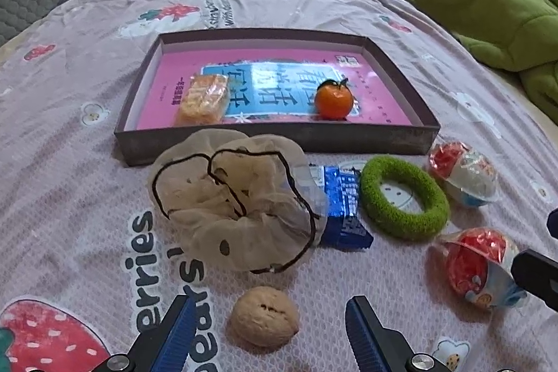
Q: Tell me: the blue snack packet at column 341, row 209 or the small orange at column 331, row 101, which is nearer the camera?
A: the blue snack packet
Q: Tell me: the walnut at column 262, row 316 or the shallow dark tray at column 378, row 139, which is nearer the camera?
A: the walnut
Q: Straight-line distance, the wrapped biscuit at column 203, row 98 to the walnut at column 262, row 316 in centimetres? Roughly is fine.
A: about 20 centimetres
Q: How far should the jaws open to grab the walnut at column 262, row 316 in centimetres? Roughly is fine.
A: about 3 centimetres
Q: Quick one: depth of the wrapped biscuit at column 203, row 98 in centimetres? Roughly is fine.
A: about 26 centimetres
